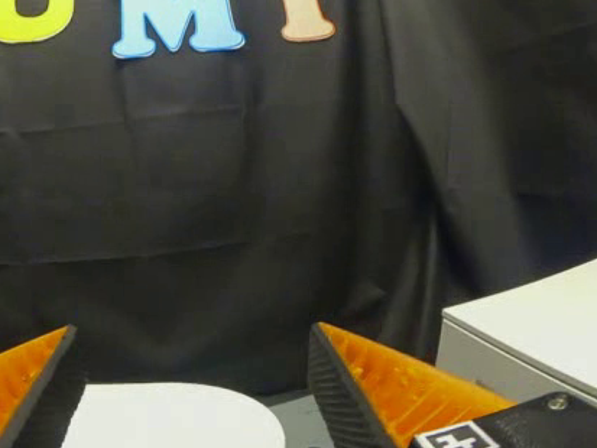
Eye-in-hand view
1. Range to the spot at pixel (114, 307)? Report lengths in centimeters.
113 centimeters
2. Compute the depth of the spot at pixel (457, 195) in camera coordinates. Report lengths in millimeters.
1069 millimeters
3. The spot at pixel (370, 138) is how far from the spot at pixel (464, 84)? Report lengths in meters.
0.34 meters
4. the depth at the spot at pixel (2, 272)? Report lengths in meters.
1.02 meters
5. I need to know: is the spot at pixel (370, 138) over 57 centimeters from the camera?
yes
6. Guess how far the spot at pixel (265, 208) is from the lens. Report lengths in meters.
1.27 meters
